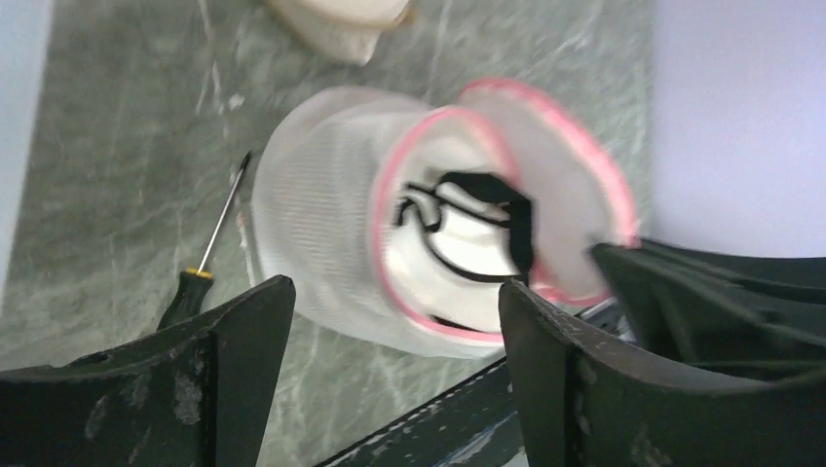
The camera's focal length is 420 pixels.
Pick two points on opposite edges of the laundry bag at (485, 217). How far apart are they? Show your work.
Physical span ≈ 19.9 cm
Endpoints: (255, 230), (632, 210)
Span in pixels = √((632 − 255)² + (230 − 210)²) = 378 px
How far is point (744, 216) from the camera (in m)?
0.59
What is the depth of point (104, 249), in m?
0.21
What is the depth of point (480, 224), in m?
0.26
